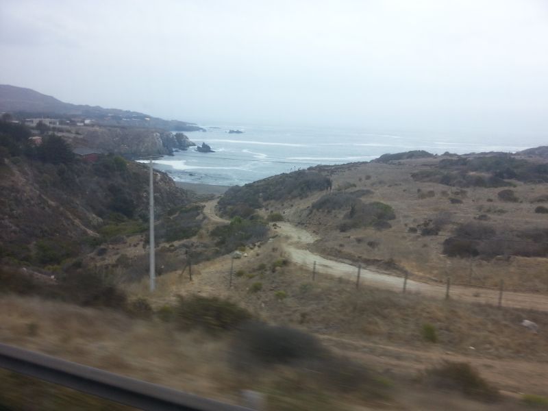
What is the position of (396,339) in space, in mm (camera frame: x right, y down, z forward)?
(3040, 3311, 12984)

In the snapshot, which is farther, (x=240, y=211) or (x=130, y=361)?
(x=240, y=211)

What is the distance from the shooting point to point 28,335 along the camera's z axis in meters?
6.36

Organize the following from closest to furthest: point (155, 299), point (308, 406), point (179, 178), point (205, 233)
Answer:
1. point (308, 406)
2. point (155, 299)
3. point (205, 233)
4. point (179, 178)

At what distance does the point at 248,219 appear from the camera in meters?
39.0

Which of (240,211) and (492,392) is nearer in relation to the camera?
(492,392)

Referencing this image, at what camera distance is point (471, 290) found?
18719 mm

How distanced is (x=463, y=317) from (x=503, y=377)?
5.10 metres

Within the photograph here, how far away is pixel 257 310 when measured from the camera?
16312 millimetres

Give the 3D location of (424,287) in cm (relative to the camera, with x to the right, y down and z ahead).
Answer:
(545, 297, 1905)

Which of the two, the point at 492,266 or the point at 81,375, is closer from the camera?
the point at 81,375

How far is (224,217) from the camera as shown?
4038 centimetres

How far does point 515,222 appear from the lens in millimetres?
28516

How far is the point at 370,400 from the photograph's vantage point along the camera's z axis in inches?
201

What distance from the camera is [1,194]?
1169 inches

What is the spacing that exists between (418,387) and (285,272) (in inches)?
565

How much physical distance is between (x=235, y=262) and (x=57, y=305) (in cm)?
1567

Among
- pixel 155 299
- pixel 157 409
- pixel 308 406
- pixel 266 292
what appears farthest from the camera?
pixel 266 292

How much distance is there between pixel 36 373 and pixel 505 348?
1160 cm

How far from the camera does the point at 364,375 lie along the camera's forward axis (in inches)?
223

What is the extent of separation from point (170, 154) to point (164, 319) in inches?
1498

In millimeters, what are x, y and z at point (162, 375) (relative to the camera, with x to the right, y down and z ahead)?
(-1115, 1695, 5230)

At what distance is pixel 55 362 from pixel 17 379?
2.91 feet
